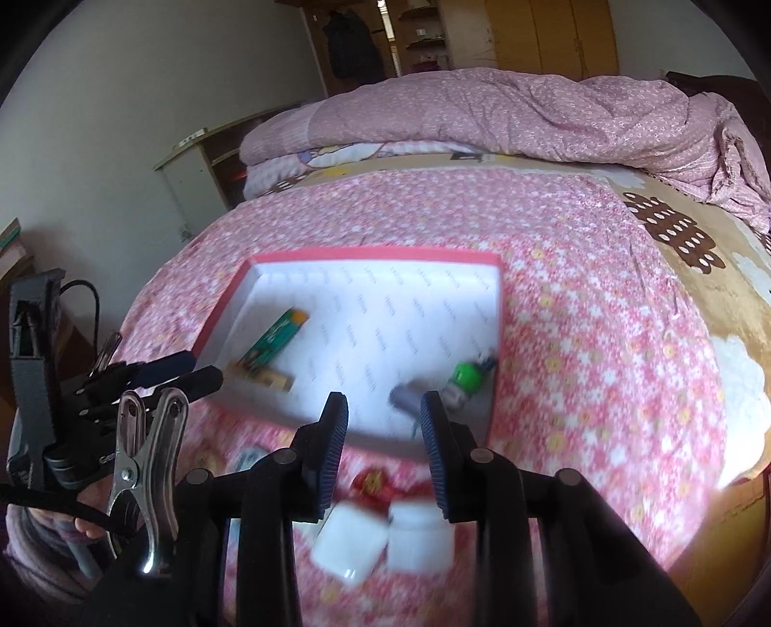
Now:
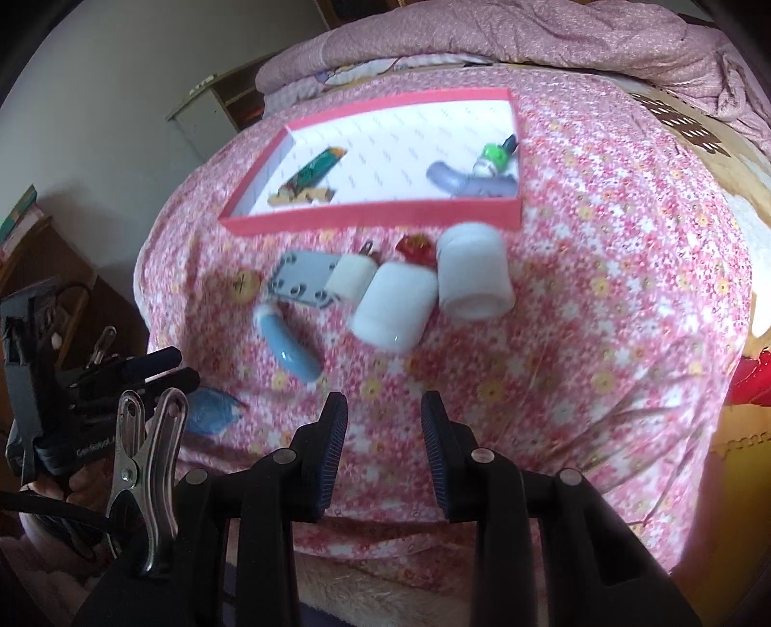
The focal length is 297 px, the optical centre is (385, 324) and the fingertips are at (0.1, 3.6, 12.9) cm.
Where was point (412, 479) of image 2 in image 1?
out of view
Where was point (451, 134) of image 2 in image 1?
[426, 314]
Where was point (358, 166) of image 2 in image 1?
[320, 346]
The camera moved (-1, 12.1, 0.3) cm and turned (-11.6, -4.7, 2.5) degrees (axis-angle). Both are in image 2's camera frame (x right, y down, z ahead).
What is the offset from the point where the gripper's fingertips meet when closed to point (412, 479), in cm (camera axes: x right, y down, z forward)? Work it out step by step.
In image 1: out of view, so can't triangulate
Depth: about 13.8 cm
Right of the camera: about 1.4 cm
Down from the camera: about 8.0 cm
From the fingertips = (right, down, depth) - fingertips = (1.4, 8.0, 13.8) - (0.1, 3.6, 12.9) = (1.3, 4.4, 0.9) cm
If I closed now, would that point be between the fingertips? no
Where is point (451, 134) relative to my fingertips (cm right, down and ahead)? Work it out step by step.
In image 1: (426, 314)
Lens distortion: too large to triangulate
Depth: about 23.8 cm
Right of the camera: about 6.4 cm
Down from the camera: about -18.2 cm
From the fingertips = (right, down, depth) - fingertips = (6.4, -18.2, 23.8) - (0.1, 3.6, 12.9) = (6.3, -21.8, 10.9) cm
If I closed now, would that point be between the fingertips? no
